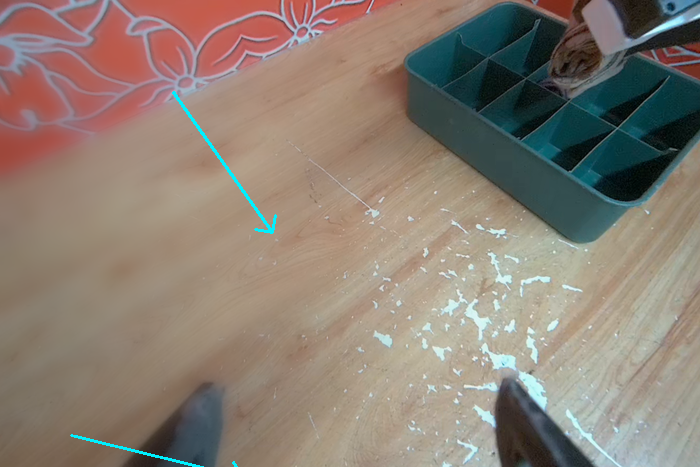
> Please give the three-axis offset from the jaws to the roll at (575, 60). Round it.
18 cm right, 5 cm up, 23 cm forward
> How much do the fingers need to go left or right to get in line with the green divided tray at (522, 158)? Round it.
19 cm right
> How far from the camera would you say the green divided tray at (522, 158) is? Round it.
~39 cm
